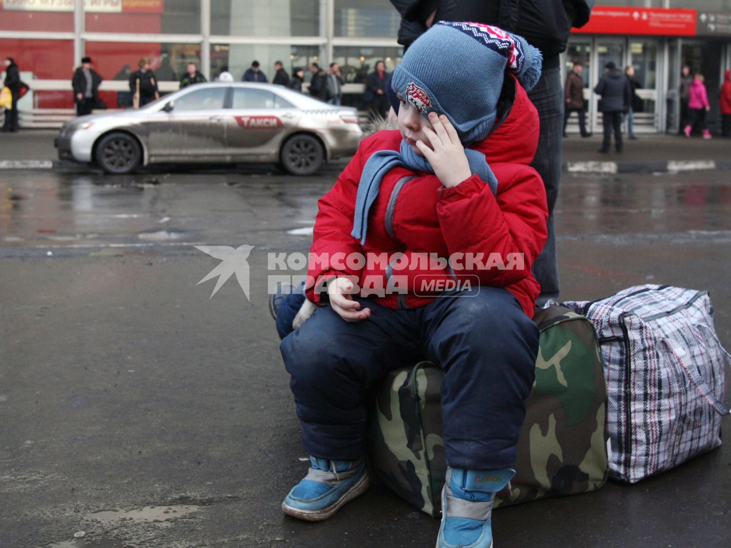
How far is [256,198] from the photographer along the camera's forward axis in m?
11.2

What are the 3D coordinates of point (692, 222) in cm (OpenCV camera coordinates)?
(312, -49, 901)

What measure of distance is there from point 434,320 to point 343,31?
2229cm

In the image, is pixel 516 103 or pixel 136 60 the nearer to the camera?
pixel 516 103

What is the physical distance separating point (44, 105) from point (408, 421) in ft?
71.9

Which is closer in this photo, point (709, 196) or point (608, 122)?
point (709, 196)

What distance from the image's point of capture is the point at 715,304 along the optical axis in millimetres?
5279

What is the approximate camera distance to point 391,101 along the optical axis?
9.81 ft

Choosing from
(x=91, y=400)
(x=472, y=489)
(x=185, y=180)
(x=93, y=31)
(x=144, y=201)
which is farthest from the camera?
(x=93, y=31)

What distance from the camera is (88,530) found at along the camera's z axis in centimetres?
254

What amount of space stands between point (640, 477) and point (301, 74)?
20565 millimetres

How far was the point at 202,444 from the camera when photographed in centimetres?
317

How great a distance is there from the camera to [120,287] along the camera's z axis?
561cm

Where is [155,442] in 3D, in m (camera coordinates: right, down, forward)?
(-0.71, 0.57, 3.17)

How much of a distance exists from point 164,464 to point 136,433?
11.6 inches

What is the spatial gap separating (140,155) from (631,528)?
12.6 m

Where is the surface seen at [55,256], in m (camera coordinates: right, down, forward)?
(-2.22, -0.13, 6.71)

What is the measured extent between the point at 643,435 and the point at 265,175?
1209cm

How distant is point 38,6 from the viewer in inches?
890

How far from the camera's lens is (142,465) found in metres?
2.98

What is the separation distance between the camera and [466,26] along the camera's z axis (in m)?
2.63

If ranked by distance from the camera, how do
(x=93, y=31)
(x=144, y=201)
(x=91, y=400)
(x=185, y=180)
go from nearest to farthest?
(x=91, y=400), (x=144, y=201), (x=185, y=180), (x=93, y=31)

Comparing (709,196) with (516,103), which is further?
(709,196)
